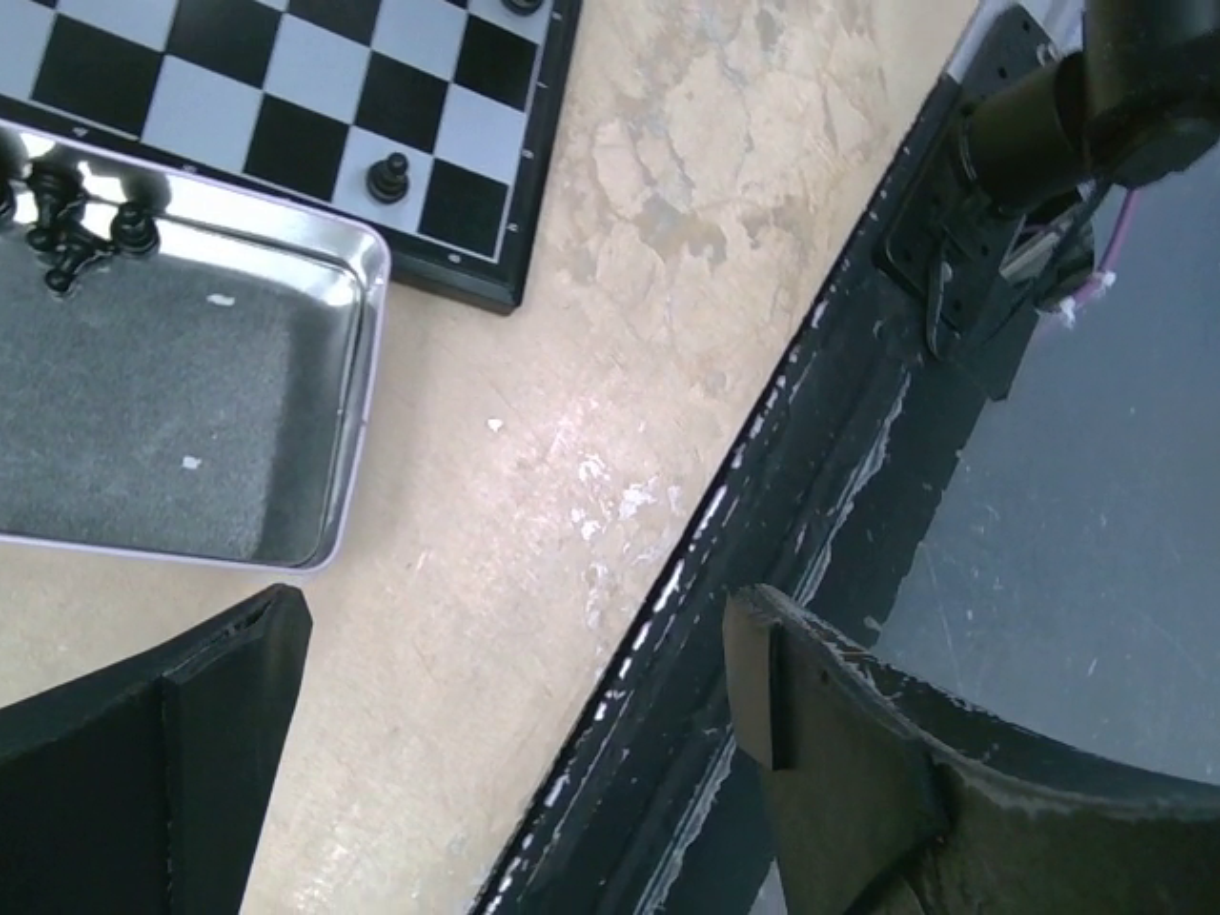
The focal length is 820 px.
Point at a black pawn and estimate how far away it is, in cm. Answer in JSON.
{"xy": [386, 176], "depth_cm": 29.5}
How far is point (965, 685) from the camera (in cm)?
41.4
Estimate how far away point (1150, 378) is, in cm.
49.6
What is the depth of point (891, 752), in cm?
8.2
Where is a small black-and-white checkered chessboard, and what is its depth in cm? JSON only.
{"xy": [262, 94], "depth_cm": 28.6}
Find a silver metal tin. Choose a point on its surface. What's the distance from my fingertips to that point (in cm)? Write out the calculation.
Where the fingertips would meet: pixel (525, 604), depth ≈ 14.8 cm
Silver metal tin: pixel (132, 418), depth ≈ 27.4 cm
Ahead = object depth − fingertip depth = 27.4 − 14.8 = 12.6 cm
Right of the fingertips ≈ -13.9 cm
Down from the fingertips ≈ -4.1 cm
Distance = √(ahead² + right² + down²) = √(12.6² + (-13.9)² + (-4.1)²) = 19.2 cm
